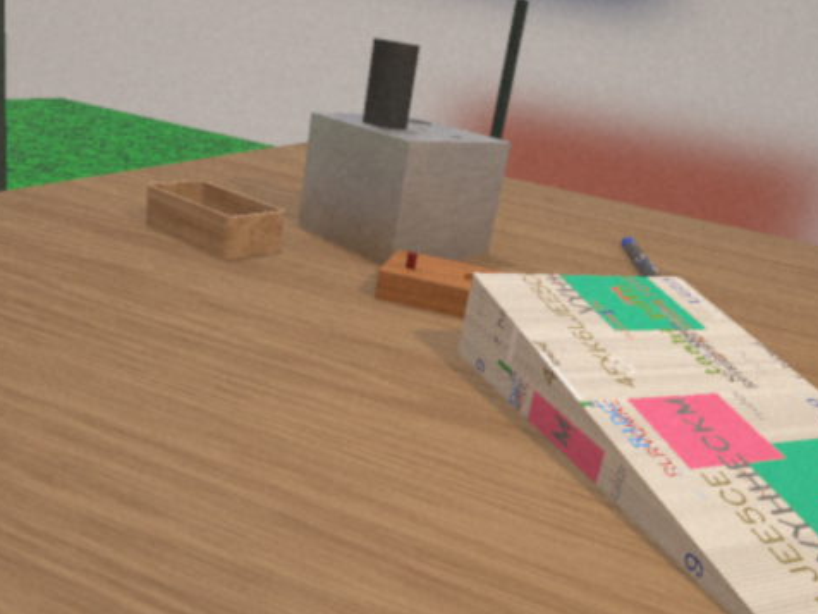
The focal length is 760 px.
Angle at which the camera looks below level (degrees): 20
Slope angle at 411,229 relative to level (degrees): 90
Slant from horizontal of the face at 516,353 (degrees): 90
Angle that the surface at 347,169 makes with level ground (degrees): 90
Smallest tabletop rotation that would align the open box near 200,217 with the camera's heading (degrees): 56
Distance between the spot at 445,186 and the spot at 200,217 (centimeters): 13.0
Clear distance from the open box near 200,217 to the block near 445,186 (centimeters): 3.7
